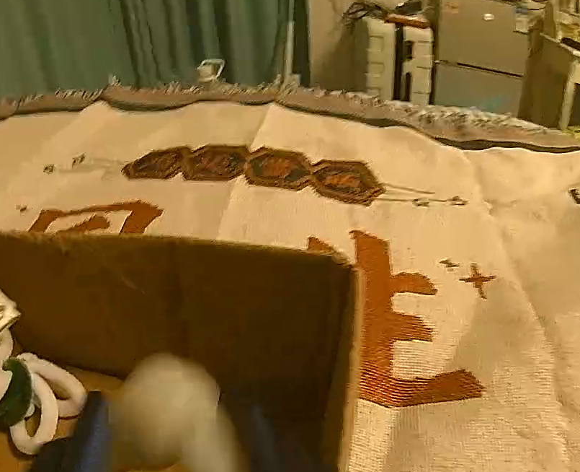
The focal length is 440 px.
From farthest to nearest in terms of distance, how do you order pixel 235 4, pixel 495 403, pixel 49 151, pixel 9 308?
pixel 235 4
pixel 49 151
pixel 495 403
pixel 9 308

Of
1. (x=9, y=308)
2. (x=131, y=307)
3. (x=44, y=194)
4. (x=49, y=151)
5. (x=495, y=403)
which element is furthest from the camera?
(x=49, y=151)

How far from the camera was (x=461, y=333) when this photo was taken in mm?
291

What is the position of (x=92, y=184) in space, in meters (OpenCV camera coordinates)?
(-0.203, -0.058, 0.430)

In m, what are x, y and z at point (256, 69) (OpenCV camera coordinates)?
(-0.135, -0.835, 2.132)

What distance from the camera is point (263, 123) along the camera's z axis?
0.51 m

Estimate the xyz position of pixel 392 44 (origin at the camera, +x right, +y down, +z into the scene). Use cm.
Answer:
(42.2, -72.7, 156.8)

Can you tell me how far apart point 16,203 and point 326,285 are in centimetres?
36.3

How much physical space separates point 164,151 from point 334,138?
191 millimetres

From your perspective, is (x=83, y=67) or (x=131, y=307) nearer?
(x=131, y=307)

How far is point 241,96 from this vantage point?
579 mm

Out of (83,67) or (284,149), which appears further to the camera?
(83,67)

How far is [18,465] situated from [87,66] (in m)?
1.89

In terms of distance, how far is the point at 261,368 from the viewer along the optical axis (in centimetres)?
22.5

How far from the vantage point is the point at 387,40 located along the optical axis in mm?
1561

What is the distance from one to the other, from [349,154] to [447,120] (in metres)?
0.19

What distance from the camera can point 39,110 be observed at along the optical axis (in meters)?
0.59

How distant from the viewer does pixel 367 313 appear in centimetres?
31.2

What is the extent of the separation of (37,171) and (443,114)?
527 mm

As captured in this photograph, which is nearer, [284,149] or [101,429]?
[101,429]

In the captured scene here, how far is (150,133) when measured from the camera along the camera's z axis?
509mm

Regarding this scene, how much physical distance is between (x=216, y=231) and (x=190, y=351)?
5.95 inches

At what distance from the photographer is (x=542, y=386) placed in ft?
0.77
